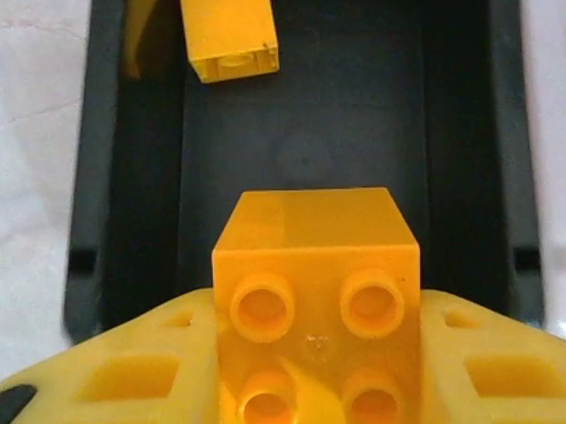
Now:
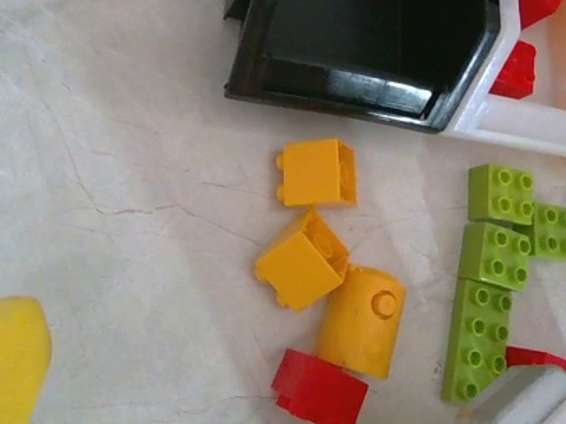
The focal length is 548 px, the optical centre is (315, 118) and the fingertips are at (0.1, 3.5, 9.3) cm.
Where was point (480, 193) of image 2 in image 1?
out of view
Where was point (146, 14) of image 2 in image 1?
[47, 274]
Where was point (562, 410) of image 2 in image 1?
out of view
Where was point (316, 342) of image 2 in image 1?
out of view
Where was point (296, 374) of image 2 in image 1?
out of view
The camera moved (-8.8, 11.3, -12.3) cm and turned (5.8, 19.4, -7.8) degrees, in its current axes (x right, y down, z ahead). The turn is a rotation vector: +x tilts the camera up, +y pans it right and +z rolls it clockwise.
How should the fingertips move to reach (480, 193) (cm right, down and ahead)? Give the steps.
Same point in image 1: out of view, so can't triangulate
Estimated depth ≈ 31.8 cm
Right of the camera = (x − centre x) × depth ÷ focal length = (480 − 315) × 31.8 ÷ 548 = 9.6 cm
Down from the camera = (y − centre y) × depth ÷ focal length = (193 − 118) × 31.8 ÷ 548 = 4.4 cm
From the fingertips = (right, down, depth) − fingertips = (9.6, 4.4, 31.8) − (0.1, 3.5, 9.3) = (9.5, 0.9, 22.5) cm
Is that point where the fingertips would close? no
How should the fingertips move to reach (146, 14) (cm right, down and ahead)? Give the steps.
Same point in image 1: (47, 274)
Lens distortion: small
Corrected for the turn = (47, 274) rotated by (-5.8, -19.4, 7.8) degrees = (-293, 326)
Shift in x = -293 − 146 = -439 px
Pixels from centre = -293 − 315 = -608 px
Depth = (focal length × move right − pixels from centre × move ahead) ÷ shift = (548 × (-8.8) − (-608) × (-12.3)) ÷ (-439) = (-4822.4 − 7478.4) ÷ (-439) = -12300.8 ÷ (-439) = 28.0 cm
Right of the camera = (x − centre x) × depth ÷ focal length = (146 − 315) × 28.0 ÷ 548 = -8.6 cm
Down from the camera = (y − centre y) × depth ÷ focal length = (14 − 118) × 28.0 ÷ 548 = -5.3 cm
From the fingertips = (right, down, depth) − fingertips = (-8.6, -5.3, 28.0) − (0.1, 3.5, 9.3) = (-8.7, -8.8, 18.7) cm
Is that point where the fingertips would close? no
